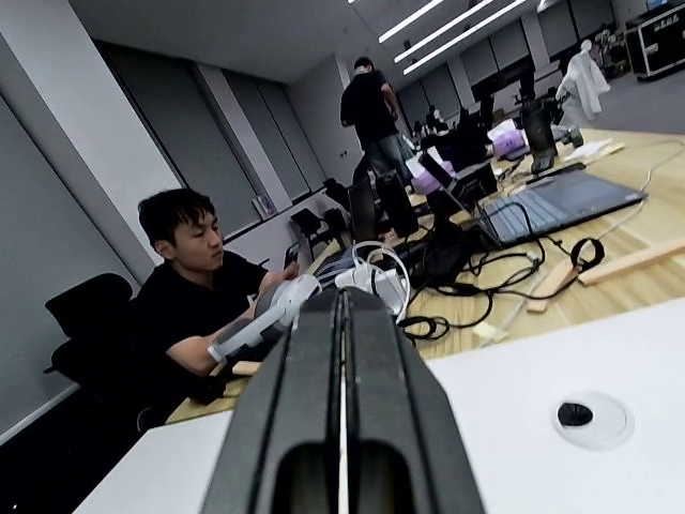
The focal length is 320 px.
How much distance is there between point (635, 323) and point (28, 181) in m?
1.932

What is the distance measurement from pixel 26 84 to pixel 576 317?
1996 millimetres

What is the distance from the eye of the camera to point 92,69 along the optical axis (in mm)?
1551

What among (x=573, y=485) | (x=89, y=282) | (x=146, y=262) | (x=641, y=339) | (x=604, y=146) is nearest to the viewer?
(x=573, y=485)

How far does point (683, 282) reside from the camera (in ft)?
1.152

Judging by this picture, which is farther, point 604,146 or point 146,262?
point 146,262

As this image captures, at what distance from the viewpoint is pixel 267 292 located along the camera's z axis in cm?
71.1

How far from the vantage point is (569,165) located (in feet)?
2.939

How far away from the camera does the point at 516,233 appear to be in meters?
0.646

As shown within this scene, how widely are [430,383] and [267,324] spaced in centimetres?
63.9

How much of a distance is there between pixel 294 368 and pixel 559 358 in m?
0.365

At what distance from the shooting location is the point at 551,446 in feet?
0.865

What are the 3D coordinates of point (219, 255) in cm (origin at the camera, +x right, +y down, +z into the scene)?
(-37.6, -6.3, 100.1)

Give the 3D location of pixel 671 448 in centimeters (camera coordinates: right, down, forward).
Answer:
(22.9, 11.9, 21.9)

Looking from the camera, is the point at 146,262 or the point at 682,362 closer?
the point at 682,362

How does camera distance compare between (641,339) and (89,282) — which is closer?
(641,339)

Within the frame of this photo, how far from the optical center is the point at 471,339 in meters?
0.445

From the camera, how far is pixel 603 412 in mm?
266

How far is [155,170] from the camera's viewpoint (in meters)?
1.701

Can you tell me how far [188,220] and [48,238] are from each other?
0.886m

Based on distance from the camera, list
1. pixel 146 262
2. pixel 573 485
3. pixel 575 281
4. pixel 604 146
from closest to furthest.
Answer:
pixel 573 485, pixel 575 281, pixel 604 146, pixel 146 262

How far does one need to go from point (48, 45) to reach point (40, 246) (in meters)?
0.900

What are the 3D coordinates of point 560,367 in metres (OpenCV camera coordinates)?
(0.219, 0.092, 0.327)
